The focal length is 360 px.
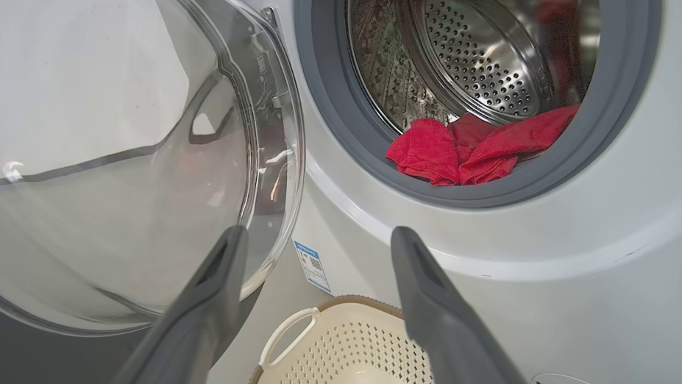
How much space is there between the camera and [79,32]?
0.198m

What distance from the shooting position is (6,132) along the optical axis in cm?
16.9

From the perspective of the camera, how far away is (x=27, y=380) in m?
0.179

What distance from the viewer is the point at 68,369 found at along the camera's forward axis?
0.198m

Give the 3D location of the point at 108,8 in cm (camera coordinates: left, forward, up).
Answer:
(14.8, 20.8, 11.7)

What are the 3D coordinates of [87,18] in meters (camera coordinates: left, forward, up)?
(0.156, 0.200, 0.108)

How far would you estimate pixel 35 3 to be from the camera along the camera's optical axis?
0.178 metres

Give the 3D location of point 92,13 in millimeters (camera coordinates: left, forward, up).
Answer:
(154, 202, 111)

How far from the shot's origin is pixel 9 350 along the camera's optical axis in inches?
6.75

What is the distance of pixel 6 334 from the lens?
6.70 inches

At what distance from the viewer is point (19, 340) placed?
0.176 metres

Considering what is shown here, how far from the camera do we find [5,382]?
16.9 cm
